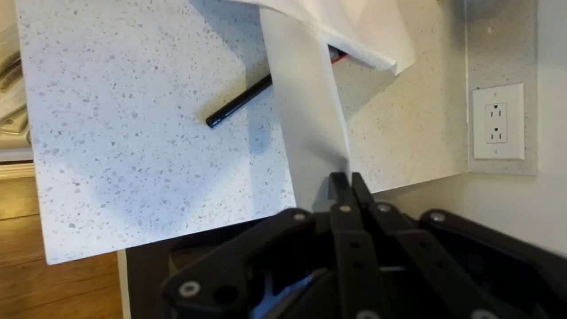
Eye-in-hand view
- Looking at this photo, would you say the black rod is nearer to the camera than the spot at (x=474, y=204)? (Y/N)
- Y
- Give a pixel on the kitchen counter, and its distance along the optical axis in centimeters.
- (x=146, y=141), 28.0 cm
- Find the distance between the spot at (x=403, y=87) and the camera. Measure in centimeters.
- 49.1 cm
